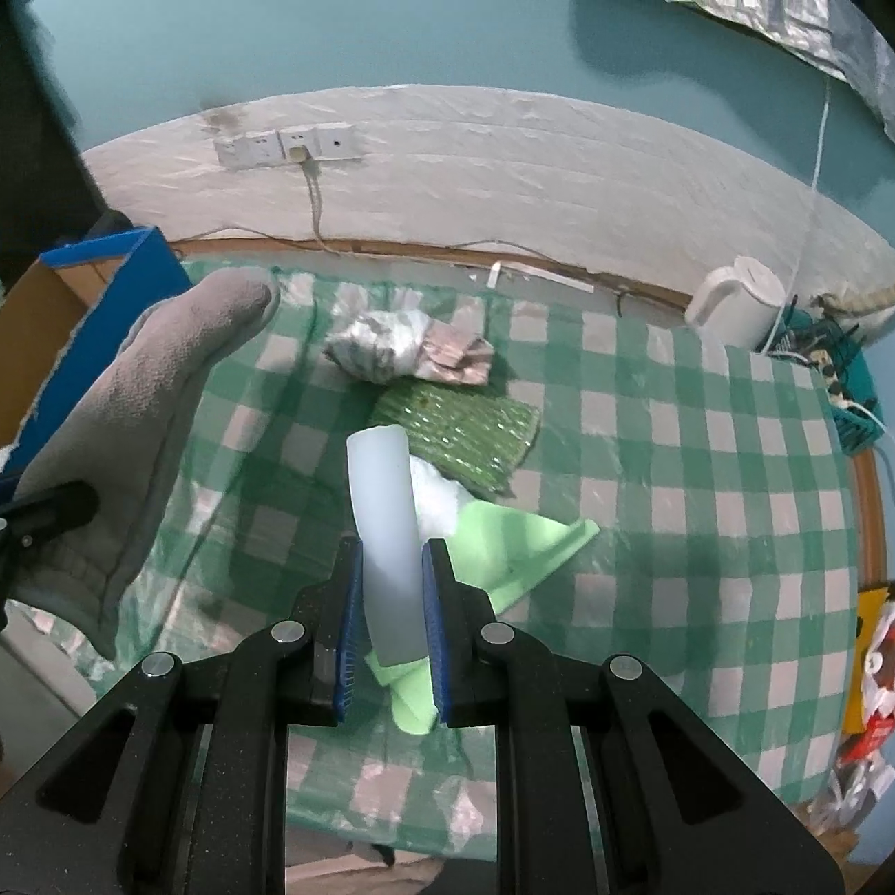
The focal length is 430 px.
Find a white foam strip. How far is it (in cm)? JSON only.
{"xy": [384, 524], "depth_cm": 11.6}
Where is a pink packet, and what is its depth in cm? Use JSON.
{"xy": [409, 348], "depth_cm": 27.8}
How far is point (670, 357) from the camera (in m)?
0.291
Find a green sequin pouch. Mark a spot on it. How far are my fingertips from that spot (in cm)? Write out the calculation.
Where the fingertips would meet: at (394, 563), depth ~ 12.9 cm
Green sequin pouch: at (454, 431), depth ~ 28.3 cm
Ahead = object depth - fingertip depth = 28.3 - 12.9 = 15.4 cm
Right of the fingertips ~ 4.1 cm
Down from the fingertips ~ -4.6 cm
Total distance = sqrt(ahead**2 + right**2 + down**2) = sqrt(15.4**2 + 4.1**2 + (-4.6)**2) = 16.6 cm
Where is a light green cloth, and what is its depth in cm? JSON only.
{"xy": [499, 544], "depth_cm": 22.2}
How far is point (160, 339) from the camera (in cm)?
15.4
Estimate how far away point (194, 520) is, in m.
0.269
